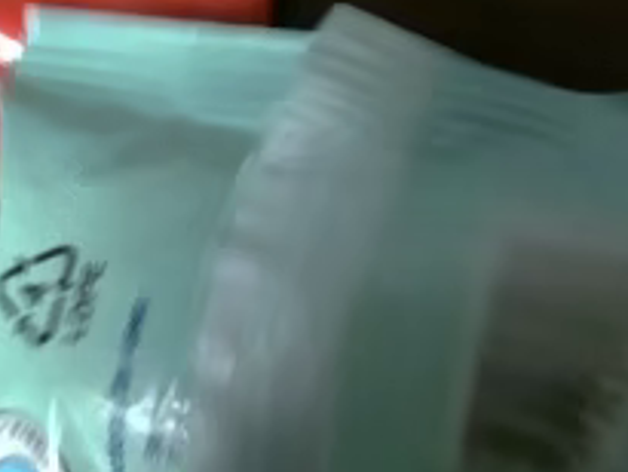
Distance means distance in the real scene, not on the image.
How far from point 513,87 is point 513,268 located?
0.060 feet

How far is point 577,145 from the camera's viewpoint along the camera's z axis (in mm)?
104

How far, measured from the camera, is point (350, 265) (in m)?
0.10

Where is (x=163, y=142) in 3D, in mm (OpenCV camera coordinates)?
(-16, -10, 105)

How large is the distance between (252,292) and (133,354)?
14mm

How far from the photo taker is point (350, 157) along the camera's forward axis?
0.336 feet

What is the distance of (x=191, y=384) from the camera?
10.1 cm

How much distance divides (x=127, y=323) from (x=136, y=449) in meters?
0.01

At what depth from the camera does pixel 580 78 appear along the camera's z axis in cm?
10.7

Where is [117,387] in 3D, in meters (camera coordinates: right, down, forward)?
(-0.021, 0.016, 0.102)

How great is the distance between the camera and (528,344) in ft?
0.35

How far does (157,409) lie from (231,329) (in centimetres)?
1.1

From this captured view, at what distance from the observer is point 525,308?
105mm

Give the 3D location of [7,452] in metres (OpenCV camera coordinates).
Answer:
(-0.034, 0.024, 0.105)

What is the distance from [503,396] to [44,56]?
6.2 cm

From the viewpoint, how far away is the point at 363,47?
103 millimetres

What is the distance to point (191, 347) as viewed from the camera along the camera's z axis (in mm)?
101
